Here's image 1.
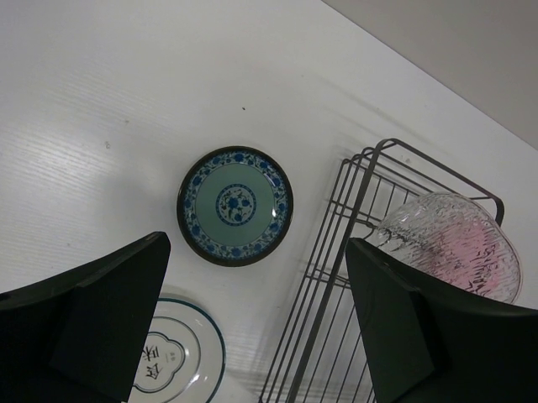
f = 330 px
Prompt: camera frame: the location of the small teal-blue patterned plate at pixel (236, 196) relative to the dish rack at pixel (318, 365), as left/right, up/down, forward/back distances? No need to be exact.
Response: 12 centimetres to the left, 25 centimetres up, 8 centimetres back

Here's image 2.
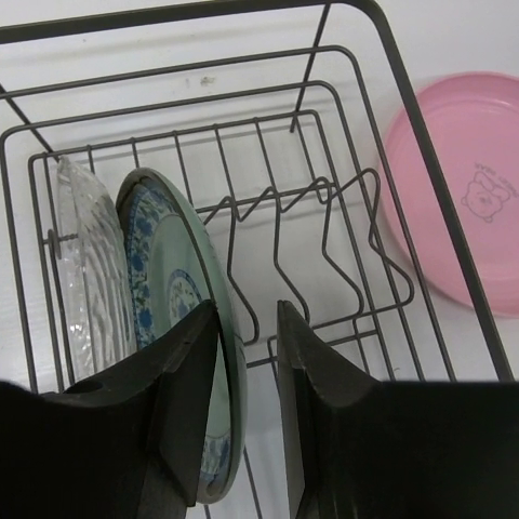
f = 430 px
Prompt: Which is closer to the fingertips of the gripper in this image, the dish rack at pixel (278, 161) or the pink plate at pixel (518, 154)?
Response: the dish rack

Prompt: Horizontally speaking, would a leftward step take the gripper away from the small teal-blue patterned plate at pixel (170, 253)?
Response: no

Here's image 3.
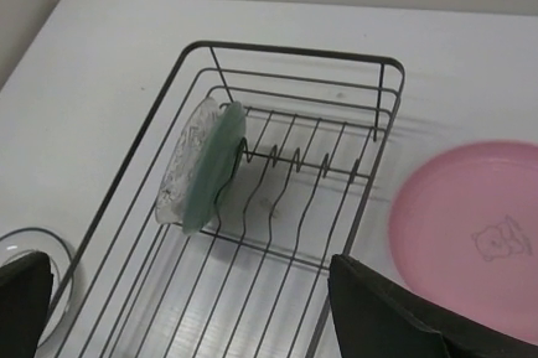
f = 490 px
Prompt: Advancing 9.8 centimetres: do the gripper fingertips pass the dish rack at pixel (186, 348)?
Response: no

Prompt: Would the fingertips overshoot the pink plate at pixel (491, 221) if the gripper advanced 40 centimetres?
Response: yes

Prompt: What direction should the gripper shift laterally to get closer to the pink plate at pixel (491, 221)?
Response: right

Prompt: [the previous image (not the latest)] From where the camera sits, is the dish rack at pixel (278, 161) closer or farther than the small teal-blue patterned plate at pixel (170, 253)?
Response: farther

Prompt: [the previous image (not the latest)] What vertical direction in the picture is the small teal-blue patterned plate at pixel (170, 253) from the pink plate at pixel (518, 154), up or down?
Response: down

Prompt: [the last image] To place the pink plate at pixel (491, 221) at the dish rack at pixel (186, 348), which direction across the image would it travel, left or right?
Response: left

